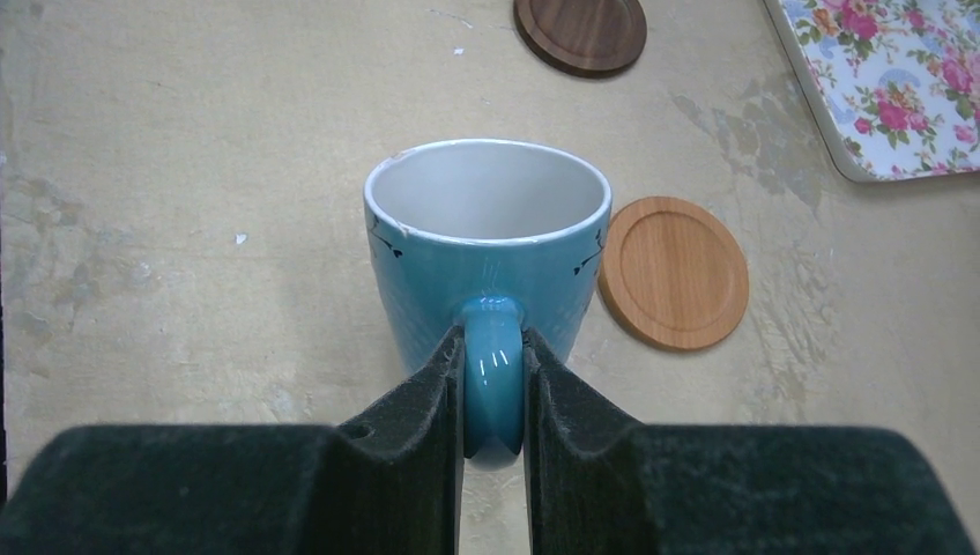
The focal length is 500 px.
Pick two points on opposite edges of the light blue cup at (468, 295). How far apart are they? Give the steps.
True size ≈ 7.0 cm
Edge pixels: (375, 275), (580, 321)
Apparent size = √((580 - 375)² + (321 - 275)²) = 210 px
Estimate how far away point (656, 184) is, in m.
0.300
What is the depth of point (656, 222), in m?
0.285
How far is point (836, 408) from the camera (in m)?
0.280
